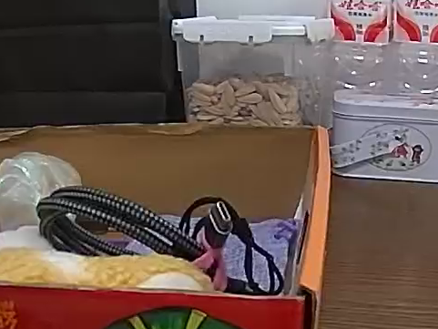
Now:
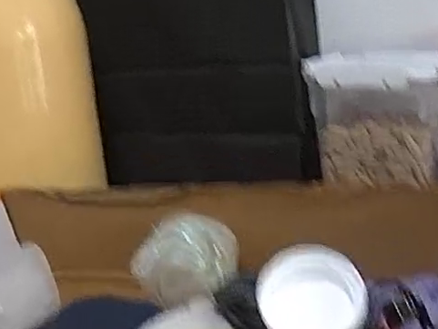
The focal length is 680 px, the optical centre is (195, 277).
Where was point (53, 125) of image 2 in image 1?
out of view
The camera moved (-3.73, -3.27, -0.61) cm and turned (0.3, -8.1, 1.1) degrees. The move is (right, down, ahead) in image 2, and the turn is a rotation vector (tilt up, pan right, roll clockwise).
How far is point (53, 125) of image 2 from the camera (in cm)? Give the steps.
Match in image 1: out of view, so can't triangulate
Depth ~ 53.5 cm
